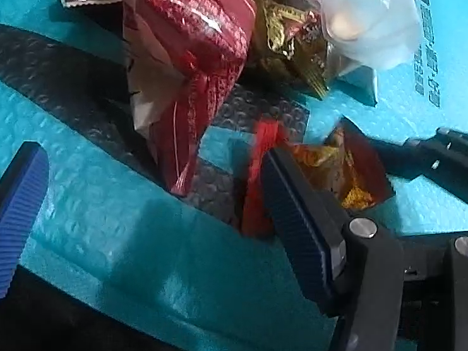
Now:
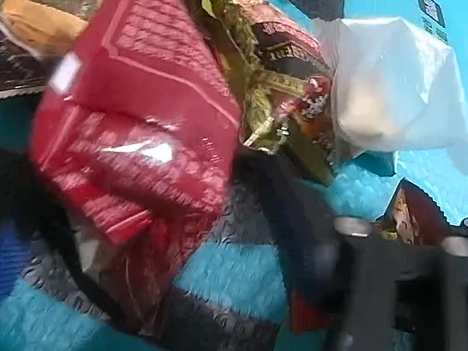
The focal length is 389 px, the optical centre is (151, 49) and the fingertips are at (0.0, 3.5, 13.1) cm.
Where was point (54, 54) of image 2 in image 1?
out of view
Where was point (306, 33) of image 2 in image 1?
out of view
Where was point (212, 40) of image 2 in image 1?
out of view
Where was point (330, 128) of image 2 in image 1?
[322, 51]
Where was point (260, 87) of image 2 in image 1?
[274, 14]
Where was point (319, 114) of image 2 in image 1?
[315, 40]
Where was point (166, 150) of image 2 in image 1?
[214, 10]
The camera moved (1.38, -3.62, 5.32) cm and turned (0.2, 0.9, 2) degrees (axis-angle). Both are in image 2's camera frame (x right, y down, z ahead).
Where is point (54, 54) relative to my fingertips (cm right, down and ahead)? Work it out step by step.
Match in image 1: out of view, so can't triangulate
Estimated depth: about 14.1 cm
Right of the camera = (x - centre x) * depth / focal length = (54 - 151) * 14.1 / 389 = -3.5 cm
Down from the camera = (y - centre y) * depth / focal length = (54 - 49) * 14.1 / 389 = 0.2 cm
From the fingertips = (right, down, depth) - fingertips = (-3.5, 0.2, 14.1) - (0.0, 3.5, 13.1) = (-3.5, -3.3, 1.0) cm
Between the fingers? no
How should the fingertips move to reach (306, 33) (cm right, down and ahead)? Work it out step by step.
Match in image 1: out of view, so can't triangulate
Estimated depth: about 14.7 cm
Right of the camera: about 6.2 cm
Down from the camera: about -0.6 cm
From the fingertips = (right, down, depth) - fingertips = (6.2, -0.6, 14.7) - (0.0, 3.5, 13.1) = (6.2, -4.1, 1.6) cm
Between the fingers? no
